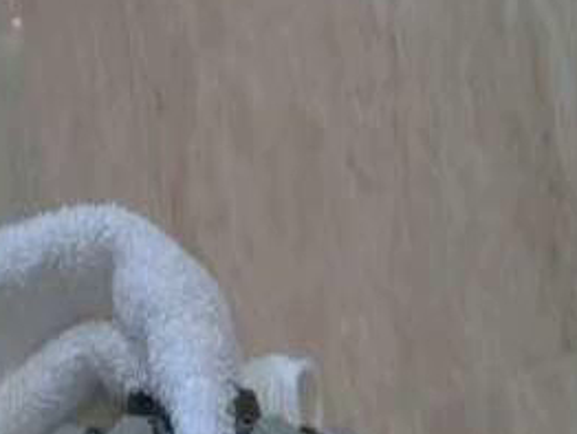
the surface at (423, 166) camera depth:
32.7 centimeters
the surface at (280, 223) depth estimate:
30.7 centimeters
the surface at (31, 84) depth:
27.8 centimeters
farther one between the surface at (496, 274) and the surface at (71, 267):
The surface at (496, 274)
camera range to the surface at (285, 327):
30.7 centimeters
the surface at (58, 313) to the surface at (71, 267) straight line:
1.1 centimeters
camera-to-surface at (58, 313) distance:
19.5 centimeters
